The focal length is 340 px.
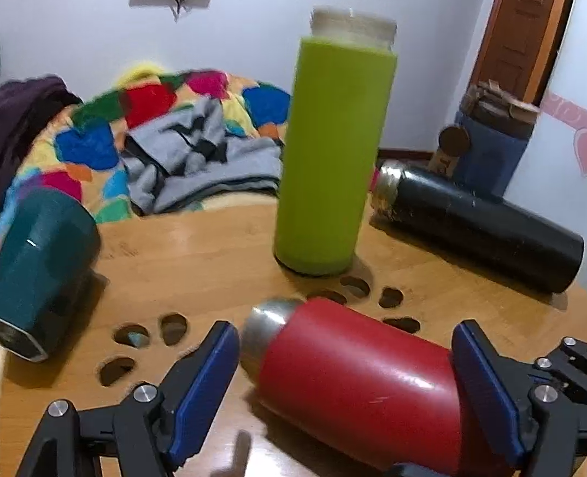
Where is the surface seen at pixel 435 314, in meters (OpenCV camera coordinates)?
(0.103, 0.057, 0.226)

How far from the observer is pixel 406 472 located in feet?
0.29

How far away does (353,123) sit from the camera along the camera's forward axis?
189 mm

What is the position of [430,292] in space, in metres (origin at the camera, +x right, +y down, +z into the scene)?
(0.107, 0.043, 0.246)

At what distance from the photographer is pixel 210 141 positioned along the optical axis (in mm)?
658

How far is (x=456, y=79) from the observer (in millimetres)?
2217

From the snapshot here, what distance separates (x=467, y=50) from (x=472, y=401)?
110.97 inches

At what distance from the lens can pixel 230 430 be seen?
14.7 cm

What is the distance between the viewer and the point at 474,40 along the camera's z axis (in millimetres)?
2007

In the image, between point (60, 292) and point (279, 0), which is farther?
point (279, 0)

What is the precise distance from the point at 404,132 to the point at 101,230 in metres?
2.48

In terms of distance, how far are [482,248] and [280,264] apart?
178 mm

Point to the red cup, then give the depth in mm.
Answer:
(369, 376), 110 mm

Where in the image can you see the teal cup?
(38, 267)

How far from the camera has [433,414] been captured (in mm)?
95

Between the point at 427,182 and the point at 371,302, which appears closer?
the point at 371,302

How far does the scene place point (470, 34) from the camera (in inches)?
78.36

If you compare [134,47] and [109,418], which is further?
[134,47]

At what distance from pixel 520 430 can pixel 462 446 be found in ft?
0.13
